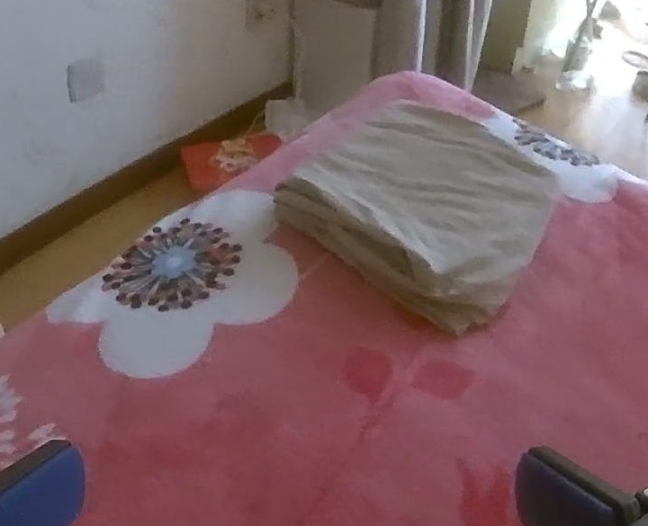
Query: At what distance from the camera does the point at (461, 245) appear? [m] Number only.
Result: 0.59
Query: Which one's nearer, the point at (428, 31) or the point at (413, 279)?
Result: point at (413, 279)
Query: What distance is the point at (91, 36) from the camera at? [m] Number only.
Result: 1.23
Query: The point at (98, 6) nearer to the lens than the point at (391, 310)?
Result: no
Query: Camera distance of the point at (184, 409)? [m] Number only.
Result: 0.48
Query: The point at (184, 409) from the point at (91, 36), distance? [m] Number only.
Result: 1.00
